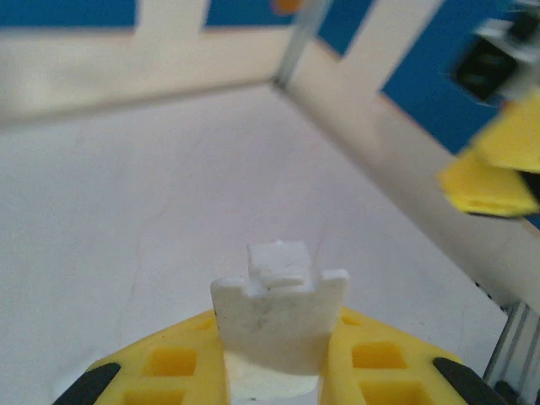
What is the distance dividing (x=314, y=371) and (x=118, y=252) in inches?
15.63

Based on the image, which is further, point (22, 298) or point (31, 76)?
point (31, 76)

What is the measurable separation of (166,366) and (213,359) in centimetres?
1.4

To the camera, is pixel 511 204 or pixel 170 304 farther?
pixel 170 304

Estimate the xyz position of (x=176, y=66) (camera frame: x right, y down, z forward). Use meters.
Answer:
(-0.176, -0.256, 0.622)

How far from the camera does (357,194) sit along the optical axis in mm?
667

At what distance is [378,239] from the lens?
607mm

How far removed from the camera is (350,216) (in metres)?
0.621

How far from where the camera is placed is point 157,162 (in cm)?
53.8

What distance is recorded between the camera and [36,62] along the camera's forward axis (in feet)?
1.496

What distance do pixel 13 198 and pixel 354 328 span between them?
0.489 m

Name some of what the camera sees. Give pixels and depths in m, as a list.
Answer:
- flat white cover plate (278, 316): 0.072 m

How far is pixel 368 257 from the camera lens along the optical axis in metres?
0.570

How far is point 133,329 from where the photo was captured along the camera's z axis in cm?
37.5

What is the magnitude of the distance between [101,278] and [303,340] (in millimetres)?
387

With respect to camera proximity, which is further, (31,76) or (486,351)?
(486,351)

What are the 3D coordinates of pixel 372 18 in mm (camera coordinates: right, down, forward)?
(206, -372, 666)

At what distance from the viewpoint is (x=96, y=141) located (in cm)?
52.2
